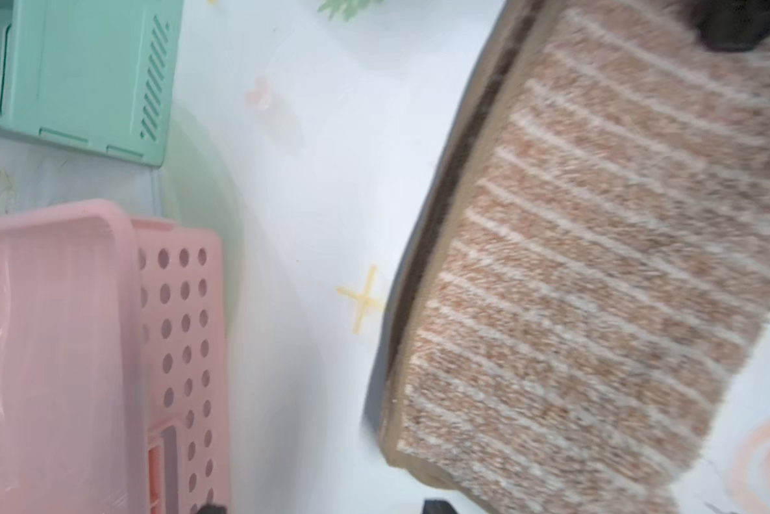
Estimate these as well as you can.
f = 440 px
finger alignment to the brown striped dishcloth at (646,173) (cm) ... right: 12.5; up: 3.6
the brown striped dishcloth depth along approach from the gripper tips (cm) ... 10.3
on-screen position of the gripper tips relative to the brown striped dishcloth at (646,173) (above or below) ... below
